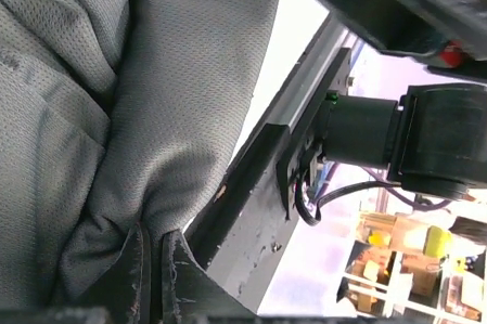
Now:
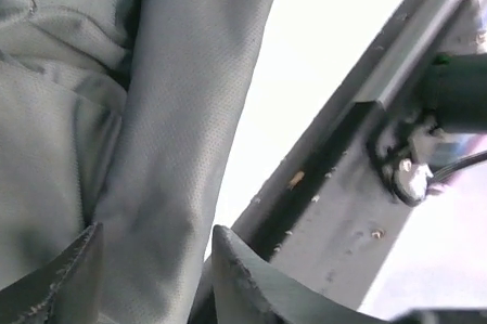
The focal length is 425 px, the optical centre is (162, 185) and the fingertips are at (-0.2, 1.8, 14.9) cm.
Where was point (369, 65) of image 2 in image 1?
[281, 93]
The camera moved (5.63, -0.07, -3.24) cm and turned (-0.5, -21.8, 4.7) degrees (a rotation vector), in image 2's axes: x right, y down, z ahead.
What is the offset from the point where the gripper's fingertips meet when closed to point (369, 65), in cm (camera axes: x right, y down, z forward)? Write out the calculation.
In image 1: (281, 93)
Lens distortion: small
With the camera's turn undone = (281, 93) rotated by (0.5, 21.8, -4.7) degrees = (477, 50)
Parallax in x = 477 - 369 = 108 px
Pixels from centre = 477 - 162 = 315 px
Depth = (focal length * move right - pixels from centre * move ahead) / parallax = (425 * 5.63 - 315 * (-3.24)) / 108 = (2392.75 - (-1020.6)) / 108 = 3413.35 / 108 = 31.6 cm
Right of the camera ≈ 15.6 cm
Down from the camera ≈ -9.0 cm
Offset = (right, down, depth) - fingertips = (15.6, -9.0, 31.6) - (-0.2, 1.8, 14.9) = (15.8, -10.8, 16.7) cm
Would closing now pinch that exact spot? no
